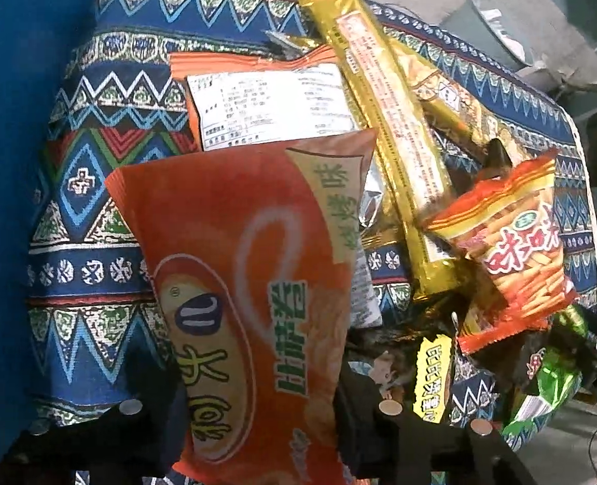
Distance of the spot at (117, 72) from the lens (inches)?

5.2 inches.

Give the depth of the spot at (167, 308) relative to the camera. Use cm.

8.8 centimeters.

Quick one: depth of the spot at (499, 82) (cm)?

26.8 centimeters.

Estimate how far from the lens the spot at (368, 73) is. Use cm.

16.1 centimeters.

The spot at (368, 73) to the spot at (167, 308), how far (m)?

0.159 meters.

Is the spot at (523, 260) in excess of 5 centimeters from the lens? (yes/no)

Yes.

